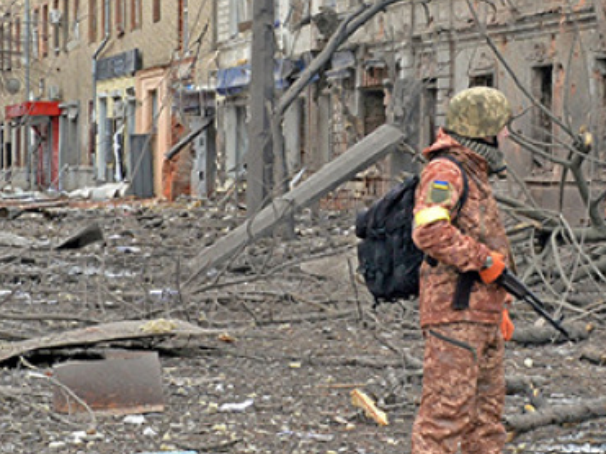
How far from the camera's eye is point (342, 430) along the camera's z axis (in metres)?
8.98

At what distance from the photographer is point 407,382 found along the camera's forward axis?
404 inches

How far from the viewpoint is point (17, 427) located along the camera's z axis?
8925 millimetres

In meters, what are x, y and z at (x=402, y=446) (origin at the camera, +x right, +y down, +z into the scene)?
(0.48, 1.05, 8.49)

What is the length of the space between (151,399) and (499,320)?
138 inches

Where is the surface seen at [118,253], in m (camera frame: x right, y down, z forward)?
(-2.18, 0.31, 21.28)

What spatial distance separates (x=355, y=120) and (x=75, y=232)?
1187cm

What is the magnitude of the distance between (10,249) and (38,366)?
8302 millimetres

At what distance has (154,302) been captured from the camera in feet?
48.5

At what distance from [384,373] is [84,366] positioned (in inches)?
78.3

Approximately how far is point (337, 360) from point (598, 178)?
410 inches

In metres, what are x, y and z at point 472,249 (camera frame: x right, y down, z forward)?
(0.63, 0.08, 6.47)

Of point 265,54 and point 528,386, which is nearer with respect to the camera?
point 528,386

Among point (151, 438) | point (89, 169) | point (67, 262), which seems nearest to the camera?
point (151, 438)

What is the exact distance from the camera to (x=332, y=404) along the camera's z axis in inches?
387

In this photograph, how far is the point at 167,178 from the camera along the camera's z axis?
42.3m

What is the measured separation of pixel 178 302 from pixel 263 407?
464 centimetres

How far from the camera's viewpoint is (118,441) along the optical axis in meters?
8.64

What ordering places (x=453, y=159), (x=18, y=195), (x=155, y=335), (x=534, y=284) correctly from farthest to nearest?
(x=18, y=195) → (x=534, y=284) → (x=155, y=335) → (x=453, y=159)

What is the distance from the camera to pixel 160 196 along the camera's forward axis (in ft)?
138

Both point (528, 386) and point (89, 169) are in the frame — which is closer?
point (528, 386)

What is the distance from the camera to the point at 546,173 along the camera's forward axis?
941 inches

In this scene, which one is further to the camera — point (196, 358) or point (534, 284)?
point (534, 284)
